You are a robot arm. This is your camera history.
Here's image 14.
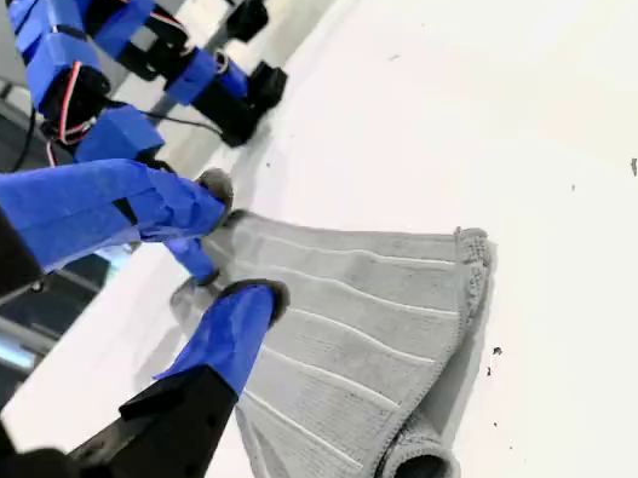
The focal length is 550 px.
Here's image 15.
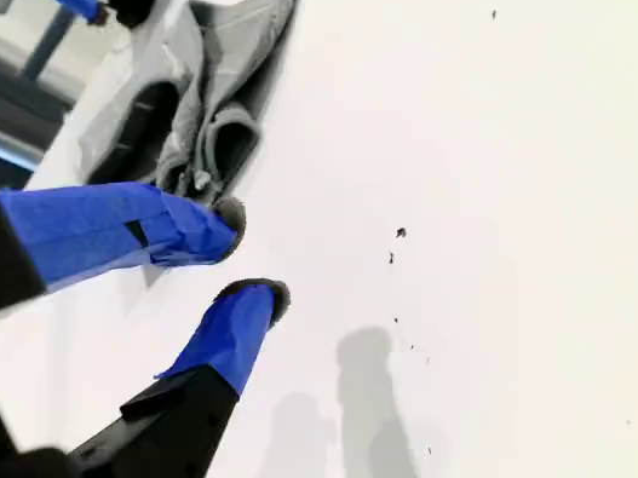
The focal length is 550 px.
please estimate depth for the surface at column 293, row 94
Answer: 26.2 centimeters
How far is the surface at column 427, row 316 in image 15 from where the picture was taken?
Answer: 15.1 centimeters
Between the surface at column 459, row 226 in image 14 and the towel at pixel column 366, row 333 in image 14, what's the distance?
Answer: 7.2 centimeters
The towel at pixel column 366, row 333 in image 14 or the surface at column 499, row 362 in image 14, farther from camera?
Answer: the towel at pixel column 366, row 333 in image 14
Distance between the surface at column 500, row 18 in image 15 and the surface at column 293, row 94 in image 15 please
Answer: 11.0 centimeters
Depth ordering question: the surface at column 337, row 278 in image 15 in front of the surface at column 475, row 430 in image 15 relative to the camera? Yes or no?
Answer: no
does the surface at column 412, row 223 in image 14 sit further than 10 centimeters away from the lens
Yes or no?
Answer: yes
